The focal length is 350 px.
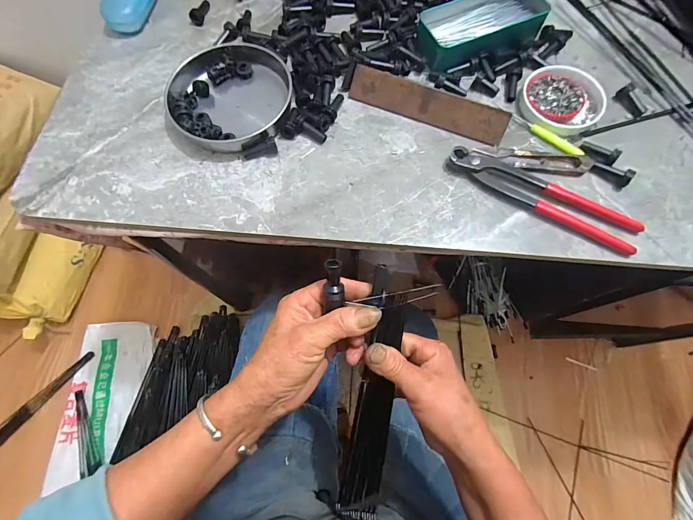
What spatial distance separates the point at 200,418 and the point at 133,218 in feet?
0.744

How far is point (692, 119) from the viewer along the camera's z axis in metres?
0.398

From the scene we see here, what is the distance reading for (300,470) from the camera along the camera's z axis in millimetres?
424

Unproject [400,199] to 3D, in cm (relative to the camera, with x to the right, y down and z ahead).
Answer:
(5.8, -6.4, 36.8)

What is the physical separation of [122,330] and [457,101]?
1.146 m

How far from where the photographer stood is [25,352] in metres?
1.094

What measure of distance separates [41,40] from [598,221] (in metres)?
1.831

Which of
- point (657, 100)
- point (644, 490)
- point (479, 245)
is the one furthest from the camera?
point (644, 490)

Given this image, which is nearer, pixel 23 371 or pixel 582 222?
pixel 582 222

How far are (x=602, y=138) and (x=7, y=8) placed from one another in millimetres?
1807

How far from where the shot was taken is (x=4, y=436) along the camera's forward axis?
3.388 feet

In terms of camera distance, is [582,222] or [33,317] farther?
[33,317]

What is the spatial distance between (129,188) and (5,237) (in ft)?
2.754

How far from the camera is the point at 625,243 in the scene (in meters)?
0.339

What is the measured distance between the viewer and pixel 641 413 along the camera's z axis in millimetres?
1034

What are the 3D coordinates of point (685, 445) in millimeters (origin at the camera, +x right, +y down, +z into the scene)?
(960, 525, 982)

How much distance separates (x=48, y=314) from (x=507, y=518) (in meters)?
1.299

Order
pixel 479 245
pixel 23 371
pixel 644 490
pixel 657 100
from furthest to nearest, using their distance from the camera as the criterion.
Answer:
pixel 23 371 > pixel 644 490 > pixel 657 100 > pixel 479 245

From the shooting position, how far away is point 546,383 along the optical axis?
1047 mm

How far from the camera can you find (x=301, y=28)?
446 mm

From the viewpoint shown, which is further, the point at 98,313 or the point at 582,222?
the point at 98,313

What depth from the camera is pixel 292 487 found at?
0.411 metres

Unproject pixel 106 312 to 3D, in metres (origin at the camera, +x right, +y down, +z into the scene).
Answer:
(-0.791, 0.173, 1.141)
